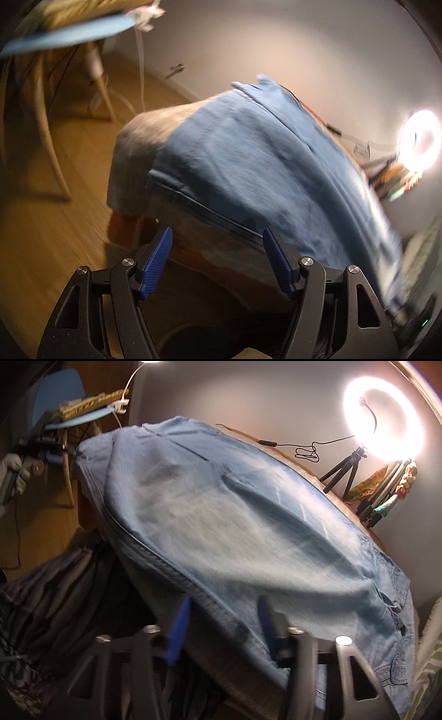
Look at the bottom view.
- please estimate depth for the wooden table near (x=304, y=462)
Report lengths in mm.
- 513 mm.
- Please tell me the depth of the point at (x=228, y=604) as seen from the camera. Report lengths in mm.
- Roughly 134 mm from the viewpoint.
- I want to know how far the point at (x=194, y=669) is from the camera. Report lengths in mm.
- 113 mm, roughly.
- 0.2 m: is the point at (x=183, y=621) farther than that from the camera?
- No.
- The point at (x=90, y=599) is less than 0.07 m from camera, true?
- No.
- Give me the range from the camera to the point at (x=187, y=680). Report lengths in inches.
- 4.2 in or so.
